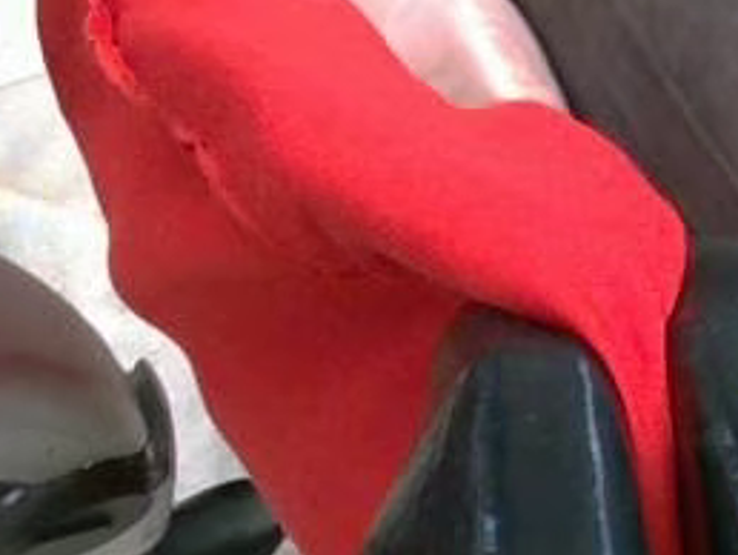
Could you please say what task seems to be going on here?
Handling a piece of fabric with a gripper
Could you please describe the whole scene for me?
A piece of bright red fabric hangs in folds across the middle of the view, with dark gripper fingers at the lower right. A shiny, dark rounded object sits at the lower left, in front of a pale, whitish surface. The upper right is a dark brownish surface, with something pale pink and glossy beside the fabric.
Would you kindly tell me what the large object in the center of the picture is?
A red cloth
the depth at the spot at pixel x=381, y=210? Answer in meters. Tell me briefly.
It's about 0.085m away.
